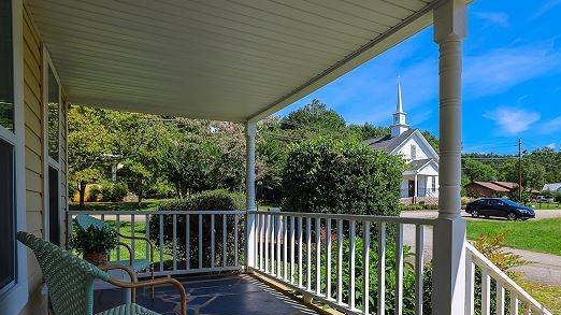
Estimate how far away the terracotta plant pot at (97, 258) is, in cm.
270.7
